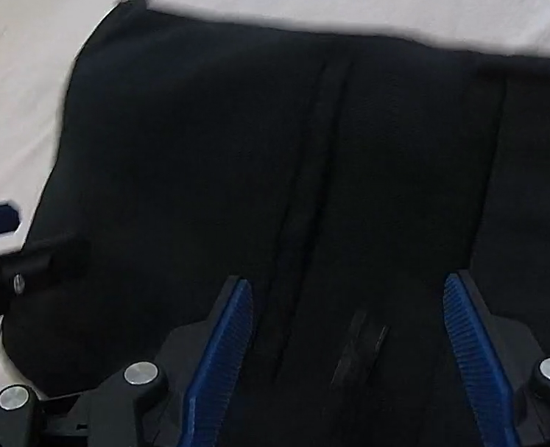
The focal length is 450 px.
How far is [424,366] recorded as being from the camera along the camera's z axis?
163 millimetres

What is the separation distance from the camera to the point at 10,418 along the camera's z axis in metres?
0.068

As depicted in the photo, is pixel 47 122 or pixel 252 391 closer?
pixel 252 391

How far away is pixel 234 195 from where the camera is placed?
0.218 metres

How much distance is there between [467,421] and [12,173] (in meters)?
0.393

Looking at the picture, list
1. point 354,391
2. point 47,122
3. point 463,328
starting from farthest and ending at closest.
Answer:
point 47,122 > point 354,391 > point 463,328

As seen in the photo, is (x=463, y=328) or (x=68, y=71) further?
(x=68, y=71)

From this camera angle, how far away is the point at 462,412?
15.0 cm

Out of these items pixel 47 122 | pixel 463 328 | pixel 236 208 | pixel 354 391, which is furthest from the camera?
pixel 47 122

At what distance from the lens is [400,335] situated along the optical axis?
6.70 inches

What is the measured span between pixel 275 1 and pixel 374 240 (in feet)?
0.604

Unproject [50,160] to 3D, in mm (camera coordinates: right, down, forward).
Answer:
(-186, -45, 340)

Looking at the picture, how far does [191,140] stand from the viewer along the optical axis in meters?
0.232

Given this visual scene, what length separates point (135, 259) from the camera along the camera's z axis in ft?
0.773

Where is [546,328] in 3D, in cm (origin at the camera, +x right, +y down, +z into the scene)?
(9.3, 4.0, 13.6)

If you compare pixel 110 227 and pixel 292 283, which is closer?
pixel 292 283

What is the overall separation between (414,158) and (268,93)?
0.079 meters

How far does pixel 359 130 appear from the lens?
0.629ft

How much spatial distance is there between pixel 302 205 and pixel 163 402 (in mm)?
134

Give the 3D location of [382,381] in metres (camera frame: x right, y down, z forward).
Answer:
(0.040, 0.063, 0.169)

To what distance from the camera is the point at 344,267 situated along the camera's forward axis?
18.9cm

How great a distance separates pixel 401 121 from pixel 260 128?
2.69 inches

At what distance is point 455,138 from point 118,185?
18.0cm
